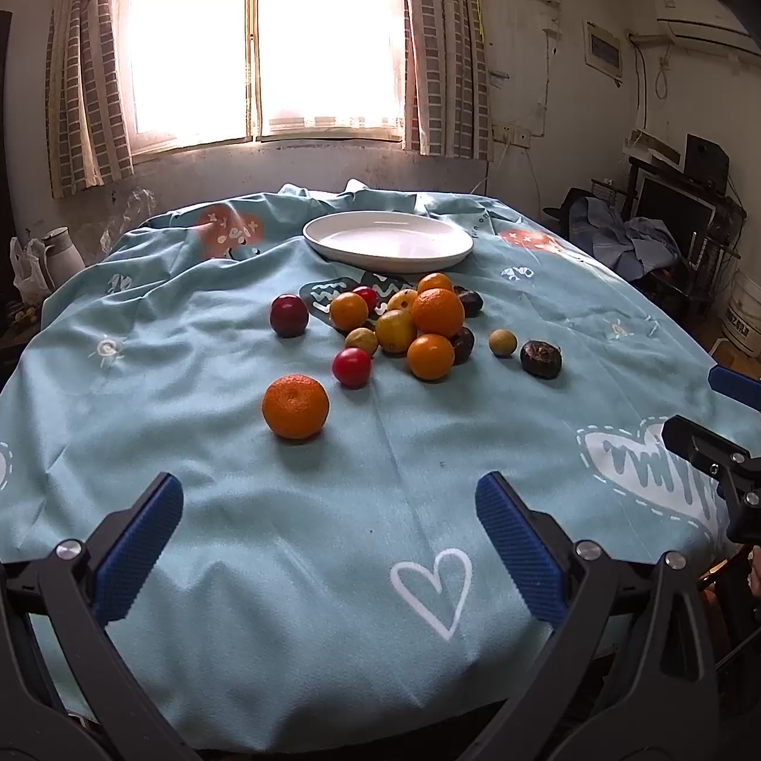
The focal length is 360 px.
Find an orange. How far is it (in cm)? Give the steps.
Location: (294, 408)
Edges: (261, 406), (328, 406)
Size in pixels = 328 - 261 = 67 px
Actual size ≈ 4.4 cm
Depth = focal length * actual size / size in pixels = 360 * 4.4 / 67 = 23.6 cm
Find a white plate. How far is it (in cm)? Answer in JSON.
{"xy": [375, 242], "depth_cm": 54.1}
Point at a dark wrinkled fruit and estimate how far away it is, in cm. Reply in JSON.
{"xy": [541, 357], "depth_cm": 28.5}
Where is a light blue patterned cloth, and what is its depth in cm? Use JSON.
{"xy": [329, 595], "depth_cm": 14.7}
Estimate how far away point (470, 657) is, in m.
0.111
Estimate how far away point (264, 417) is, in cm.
23.9
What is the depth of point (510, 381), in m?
0.286
